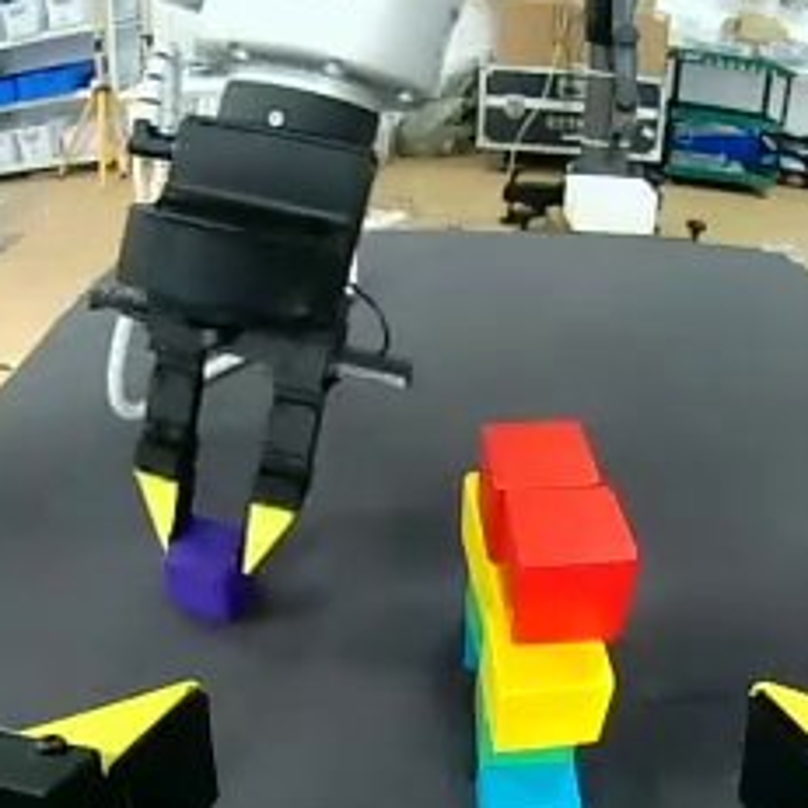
Suppose a depth-based mist overlay is applied to the picture. Which of the yellow cube near column 547, row 690 or the purple cube near column 208, row 585 would be hidden more by the mist?
=> the purple cube
Suppose the red cube near column 571, row 568 and a cup placed at the exact middle of the image trade positions. Which way does the cup travel, right or left?
=> right
Suppose this photo were printed on window glass so it reads correctly from indoors. Seen from indoors, is the red cube near column 571, row 568 to the left or right of the purple cube near column 208, row 585?
=> right
If the lens is focused on the purple cube near column 208, row 585, should I tell the photographer to turn the focus farther or nearer to sharpen the yellow cube near column 547, row 690?
=> nearer
Sweeping a vertical line from the image's left edge toward its right, would it reach the purple cube near column 208, row 585 before the yellow cube near column 547, row 690?
=> yes
